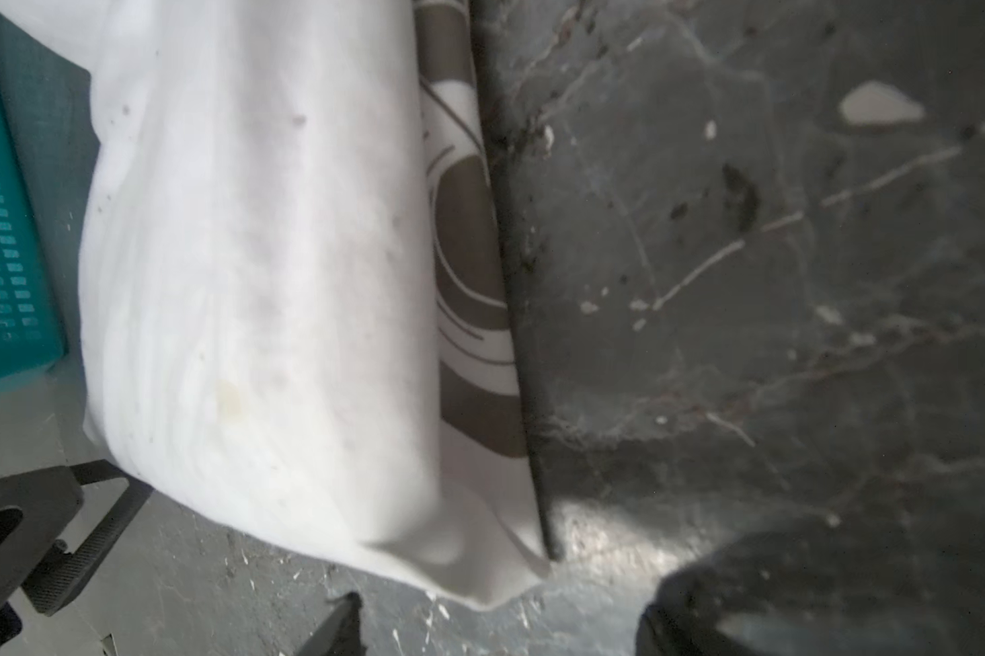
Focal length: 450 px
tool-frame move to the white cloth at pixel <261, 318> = left 2 in, up 2 in and forward 1 in
